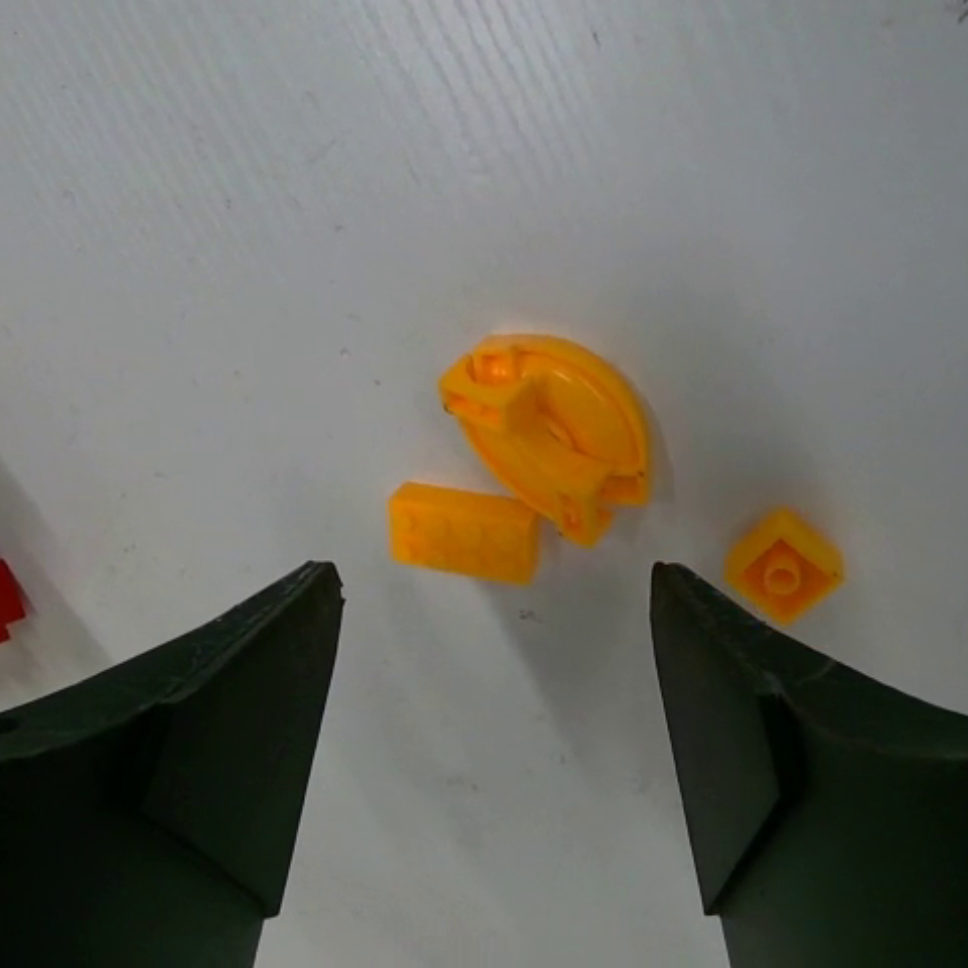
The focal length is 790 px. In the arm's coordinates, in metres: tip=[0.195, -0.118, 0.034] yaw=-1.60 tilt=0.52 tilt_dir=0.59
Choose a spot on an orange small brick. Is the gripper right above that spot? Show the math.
Orange small brick: pixel (462, 533)
Spot straight below the gripper: (516, 540)
Offset right in the picture: about -0.012 m
Offset up in the picture: about 0.000 m
Picture right, in the arm's axes = (cos(yaw), sin(yaw)) = (cos(-1.60), sin(-1.60)) = (-0.029, -1.000)
Picture up, in the arm's axes = (-sin(yaw), cos(yaw)) = (1.000, -0.029)
Move = offset right * picture right + offset up * picture up = -0.012 * (-0.029, -1.000) + 0.000 * (1.000, -0.029) = (0.000, 0.012) m
New position = tip + move = (0.195, -0.118) + (0.000, 0.012) = (0.195, -0.106) m
Distance to move = sqrt(0.000^2 + 0.012^2) = 0.012 m
Lined up (within 0.02 m)? 0.012 < 0.02, so yes
